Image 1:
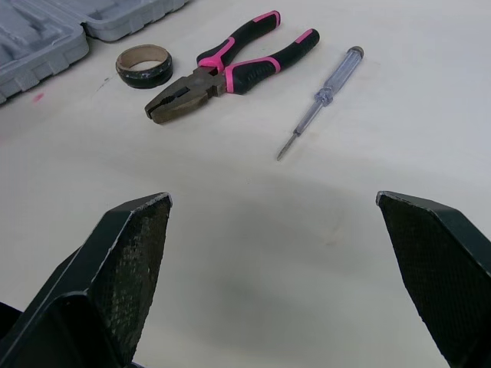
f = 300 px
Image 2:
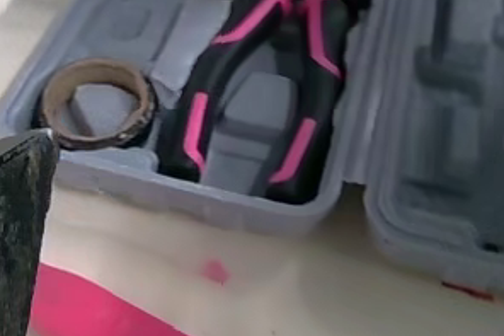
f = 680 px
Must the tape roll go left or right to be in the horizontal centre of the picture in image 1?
right
